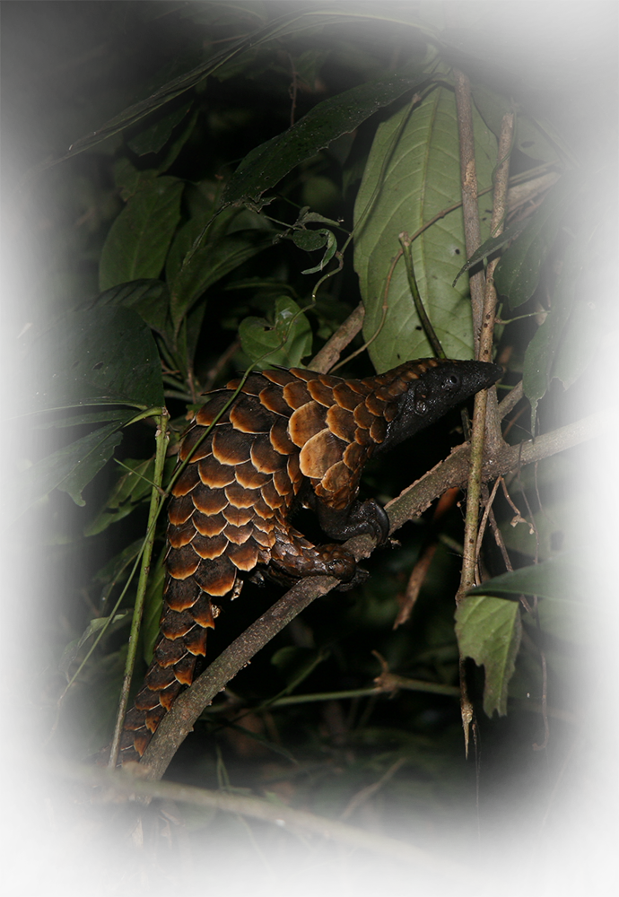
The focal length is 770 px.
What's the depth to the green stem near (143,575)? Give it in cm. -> 61.9 centimetres
